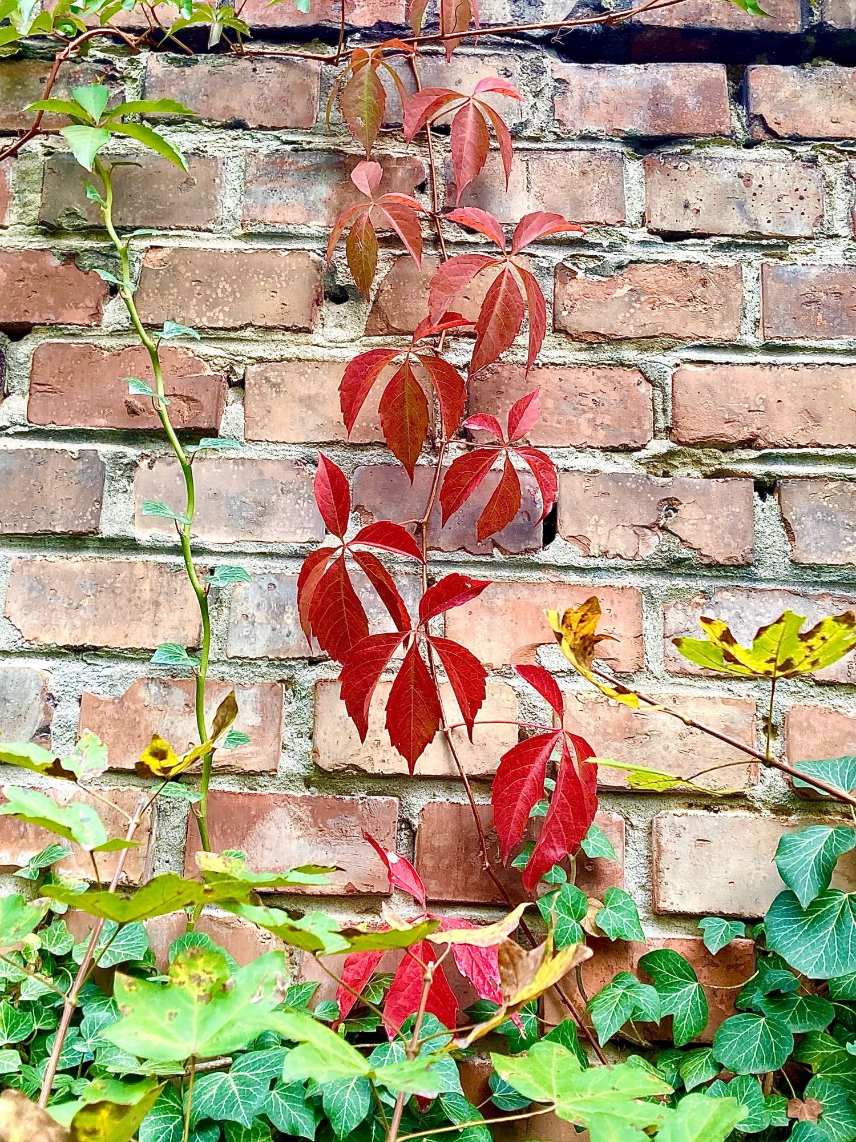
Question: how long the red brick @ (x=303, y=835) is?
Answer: Around 0.26 m, longest side.

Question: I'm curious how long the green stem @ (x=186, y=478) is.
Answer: 0.86 m end to end.

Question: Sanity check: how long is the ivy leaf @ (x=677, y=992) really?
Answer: About 0.11 m.

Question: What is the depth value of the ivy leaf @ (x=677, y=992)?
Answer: Estimated at 1.37 m.

